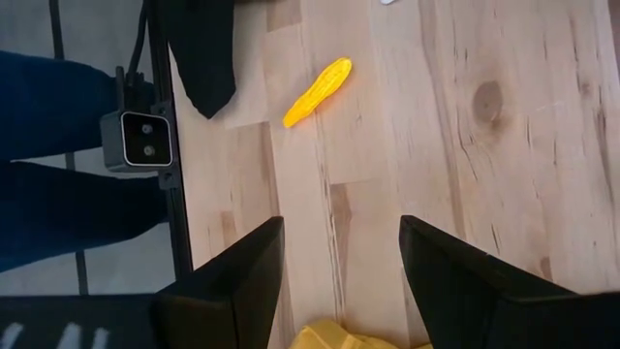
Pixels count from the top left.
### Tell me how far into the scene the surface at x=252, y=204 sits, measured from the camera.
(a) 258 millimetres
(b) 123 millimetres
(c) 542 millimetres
a

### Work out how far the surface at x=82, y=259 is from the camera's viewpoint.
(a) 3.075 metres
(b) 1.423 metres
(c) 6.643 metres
b

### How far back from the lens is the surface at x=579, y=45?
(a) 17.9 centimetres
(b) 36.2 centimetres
a

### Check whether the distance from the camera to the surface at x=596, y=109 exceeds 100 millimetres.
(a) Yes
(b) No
a

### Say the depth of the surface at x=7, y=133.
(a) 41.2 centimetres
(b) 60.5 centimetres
a

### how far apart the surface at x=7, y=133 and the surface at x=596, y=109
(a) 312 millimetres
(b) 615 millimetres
b

